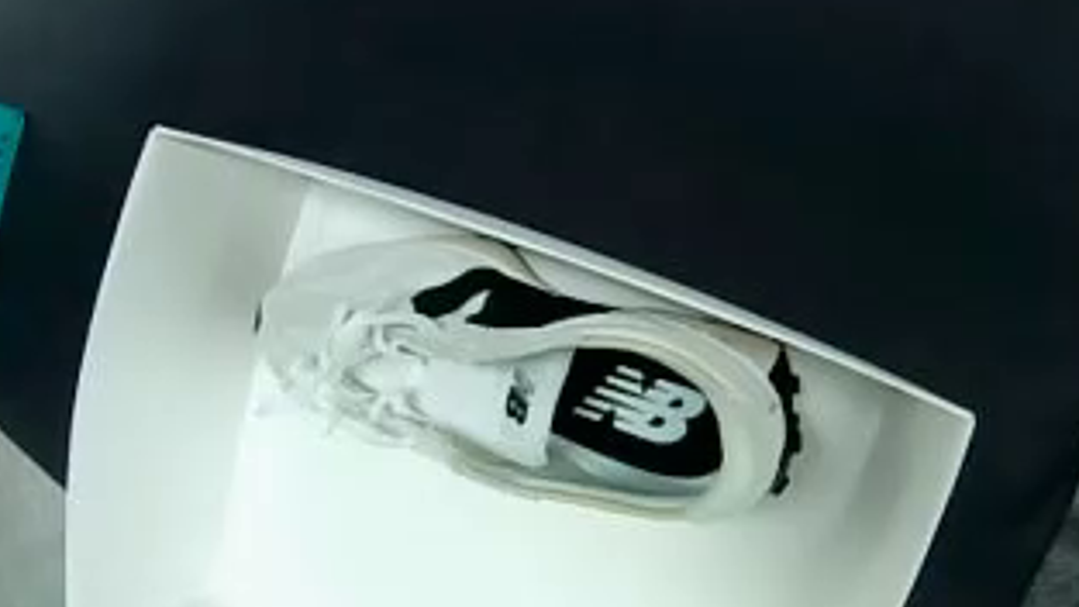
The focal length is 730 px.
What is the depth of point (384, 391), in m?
0.324
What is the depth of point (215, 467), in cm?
42.3
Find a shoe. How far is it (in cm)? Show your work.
Location: (429, 343)
Edge pixels: (493, 480), (558, 294)
Span in the image = √((558 − 493)² + (480 − 294)²) = 197 px
Actual span ≈ 8.7 cm
Depth = focal length × actual span / span in the image = 730 × 8.7 / 197 = 32.2 cm
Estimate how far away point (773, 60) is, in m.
0.353
